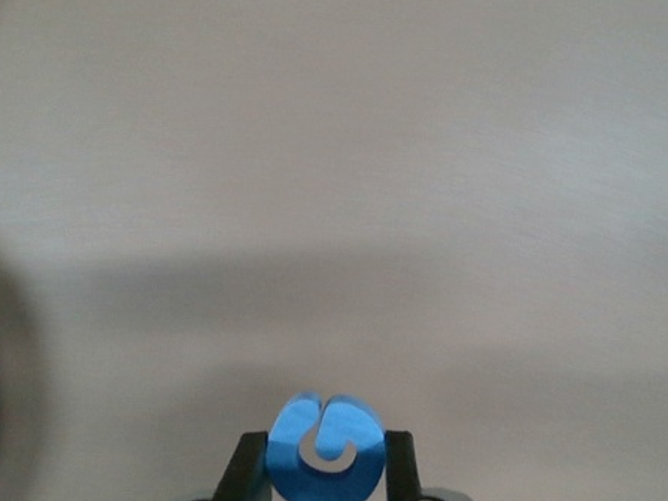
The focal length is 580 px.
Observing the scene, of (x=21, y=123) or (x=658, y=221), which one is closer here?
(x=658, y=221)

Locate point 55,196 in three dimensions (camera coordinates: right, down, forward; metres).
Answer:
(-0.122, -0.024, 0.260)

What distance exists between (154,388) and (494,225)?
163 mm

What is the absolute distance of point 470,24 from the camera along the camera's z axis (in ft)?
0.763

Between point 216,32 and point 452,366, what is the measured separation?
0.567ft

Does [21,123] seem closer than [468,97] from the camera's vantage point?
No

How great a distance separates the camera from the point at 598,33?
0.742 ft

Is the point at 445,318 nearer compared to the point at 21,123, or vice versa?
the point at 445,318

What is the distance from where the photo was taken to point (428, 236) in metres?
0.239

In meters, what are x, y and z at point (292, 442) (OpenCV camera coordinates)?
(-0.010, 0.049, 0.149)

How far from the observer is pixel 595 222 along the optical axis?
230mm

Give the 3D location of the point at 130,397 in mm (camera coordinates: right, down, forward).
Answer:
(-90, 65, 260)

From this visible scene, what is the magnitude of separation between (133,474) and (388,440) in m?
0.162

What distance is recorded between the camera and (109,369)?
0.854ft

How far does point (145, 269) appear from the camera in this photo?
25.6 centimetres

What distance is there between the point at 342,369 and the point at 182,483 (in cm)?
8.9

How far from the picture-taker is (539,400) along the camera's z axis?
0.775 ft

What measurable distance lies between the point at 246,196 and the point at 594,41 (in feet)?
0.512

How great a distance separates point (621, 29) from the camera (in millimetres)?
225

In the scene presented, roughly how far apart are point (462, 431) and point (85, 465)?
0.169 meters

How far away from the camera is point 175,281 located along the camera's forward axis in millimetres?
254
